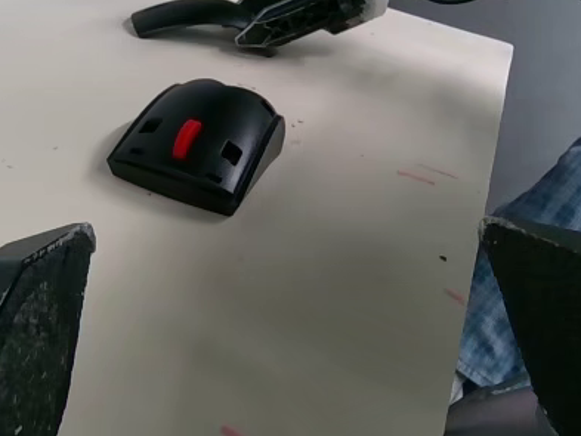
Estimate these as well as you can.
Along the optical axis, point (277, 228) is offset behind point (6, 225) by 4 centimetres.
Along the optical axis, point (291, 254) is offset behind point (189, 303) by 4 centimetres.
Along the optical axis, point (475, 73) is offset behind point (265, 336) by 35 centimetres.
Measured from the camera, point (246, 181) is 23 centimetres away.
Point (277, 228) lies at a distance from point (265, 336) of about 6 centimetres.
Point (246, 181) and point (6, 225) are 9 centimetres apart.
